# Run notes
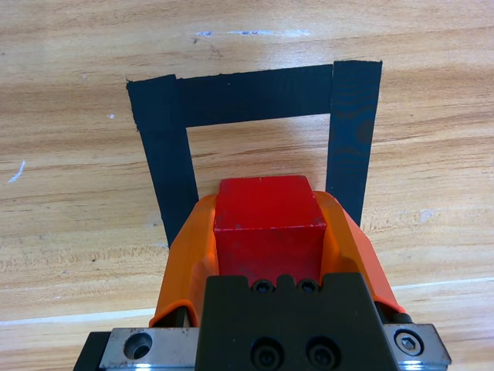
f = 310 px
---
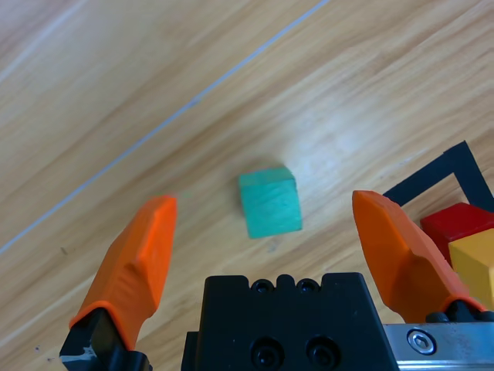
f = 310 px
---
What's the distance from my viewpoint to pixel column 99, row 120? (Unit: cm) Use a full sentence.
From the lens, pixel column 99, row 120 is about 24 cm away.
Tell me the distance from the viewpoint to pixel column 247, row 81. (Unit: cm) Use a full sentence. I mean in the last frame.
Seen from the camera, pixel column 247, row 81 lies at a depth of 23 cm.
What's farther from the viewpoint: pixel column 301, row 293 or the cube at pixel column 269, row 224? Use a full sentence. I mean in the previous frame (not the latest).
Of pixel column 301, row 293 and the cube at pixel column 269, row 224, the more remote from the camera is the cube at pixel column 269, row 224.
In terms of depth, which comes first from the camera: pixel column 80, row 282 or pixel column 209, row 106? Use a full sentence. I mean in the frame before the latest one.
From the camera's viewpoint, the closer of pixel column 80, row 282 and pixel column 209, row 106 is pixel column 209, row 106.
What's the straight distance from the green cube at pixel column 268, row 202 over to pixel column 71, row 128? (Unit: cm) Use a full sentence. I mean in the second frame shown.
Measured point to point, the green cube at pixel column 268, row 202 and pixel column 71, row 128 are 17 cm apart.
